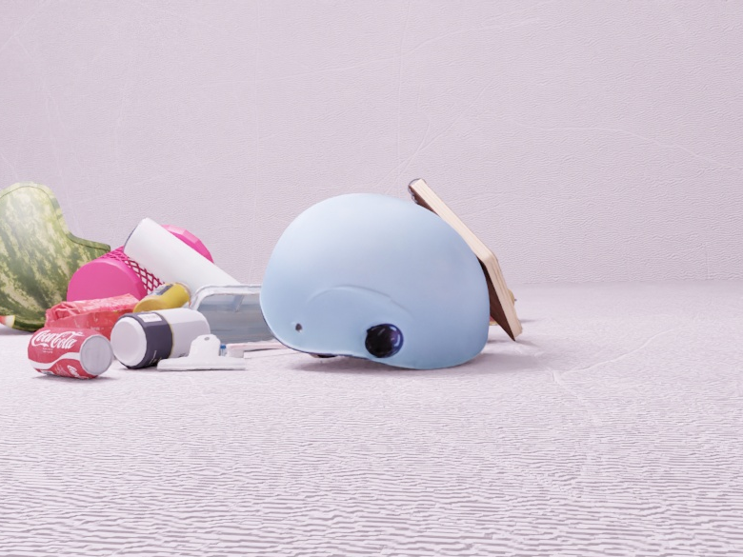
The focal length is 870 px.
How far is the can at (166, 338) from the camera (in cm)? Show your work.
Edge pixels: (110, 341), (210, 331)
Actual span ≈ 12.0 cm
Span in pixels = √((210 − 110)² + (341 − 331)²) = 100 px
Depth = focal length × actual span ÷ span in pixels = 870 × 12.0 ÷ 100 = 104.4 cm
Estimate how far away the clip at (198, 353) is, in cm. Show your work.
Edge pixels: (157, 365), (245, 364)
Actual span ≈ 10.0 cm
Span in pixels = √((245 − 157)² + (365 − 364)²) = 88 px
Depth = focal length × actual span ÷ span in pixels = 870 × 10.0 ÷ 88 = 98.9 cm
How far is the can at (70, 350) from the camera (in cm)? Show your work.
Edge pixels: (27, 351), (114, 357)
Actual span ≈ 9.5 cm
Span in pixels = √((114 − 27)² + (357 − 351)²) = 87 px
Depth = focal length × actual span ÷ span in pixels = 870 × 9.5 ÷ 87 = 95.0 cm
